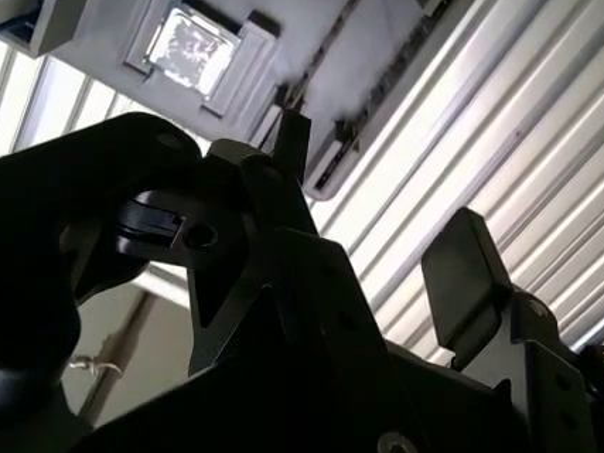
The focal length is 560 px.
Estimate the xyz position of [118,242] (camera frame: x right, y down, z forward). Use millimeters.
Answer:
(-31, 3, 97)

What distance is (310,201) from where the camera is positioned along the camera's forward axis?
338 mm

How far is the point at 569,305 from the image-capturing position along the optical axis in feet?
1.183

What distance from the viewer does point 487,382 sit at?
102mm

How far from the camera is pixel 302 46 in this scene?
280mm

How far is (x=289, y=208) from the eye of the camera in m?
0.104

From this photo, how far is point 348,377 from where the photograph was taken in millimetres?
70

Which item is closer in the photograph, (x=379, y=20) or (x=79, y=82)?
(x=379, y=20)

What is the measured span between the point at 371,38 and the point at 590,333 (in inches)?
10.02

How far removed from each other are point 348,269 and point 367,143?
0.726 ft

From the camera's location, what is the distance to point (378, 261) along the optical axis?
1.164ft

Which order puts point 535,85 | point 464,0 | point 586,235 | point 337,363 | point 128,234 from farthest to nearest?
point 586,235 → point 535,85 → point 464,0 → point 128,234 → point 337,363

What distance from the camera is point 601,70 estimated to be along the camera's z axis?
0.277 metres

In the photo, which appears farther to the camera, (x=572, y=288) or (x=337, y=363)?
(x=572, y=288)

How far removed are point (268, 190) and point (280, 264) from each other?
2.3 centimetres

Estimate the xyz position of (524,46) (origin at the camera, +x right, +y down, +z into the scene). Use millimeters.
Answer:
(114, -93, 275)

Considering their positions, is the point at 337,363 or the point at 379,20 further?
the point at 379,20

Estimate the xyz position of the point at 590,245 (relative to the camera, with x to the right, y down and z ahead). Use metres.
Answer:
(0.180, 0.012, 0.335)

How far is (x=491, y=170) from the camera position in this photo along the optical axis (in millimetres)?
313

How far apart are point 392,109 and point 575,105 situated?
3.92 inches

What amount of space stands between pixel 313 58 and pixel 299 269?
0.217m

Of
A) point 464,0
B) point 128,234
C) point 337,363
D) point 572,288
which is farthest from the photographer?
point 572,288

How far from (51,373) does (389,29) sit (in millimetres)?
244
